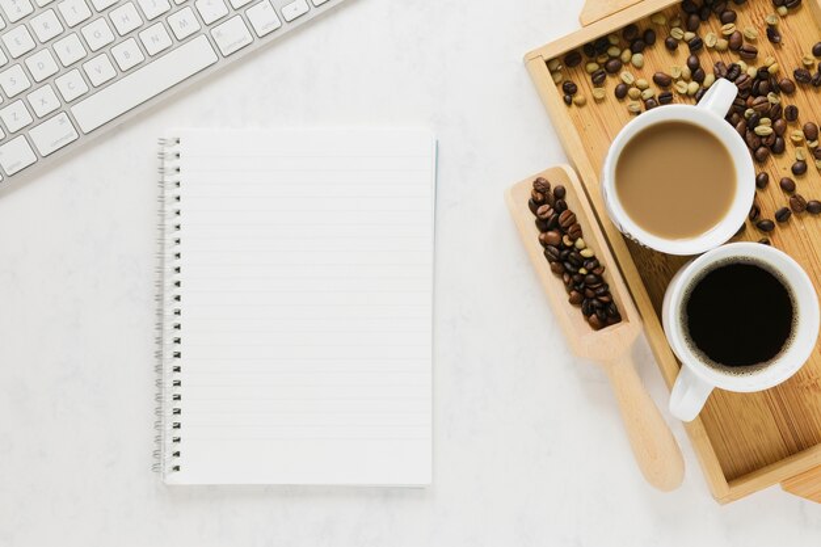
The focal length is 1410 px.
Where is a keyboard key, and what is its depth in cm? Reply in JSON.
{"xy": [144, 84], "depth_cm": 84.3}
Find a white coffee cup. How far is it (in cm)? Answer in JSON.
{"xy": [727, 379], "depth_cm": 78.1}
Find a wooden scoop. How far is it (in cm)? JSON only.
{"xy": [606, 339], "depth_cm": 81.5}
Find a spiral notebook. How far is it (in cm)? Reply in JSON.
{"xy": [295, 306], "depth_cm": 85.4}
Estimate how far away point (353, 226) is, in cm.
85.3
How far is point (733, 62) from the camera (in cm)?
83.3
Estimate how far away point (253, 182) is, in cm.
85.3
